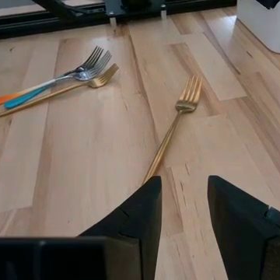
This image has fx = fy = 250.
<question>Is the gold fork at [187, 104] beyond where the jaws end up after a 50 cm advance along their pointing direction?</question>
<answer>no</answer>
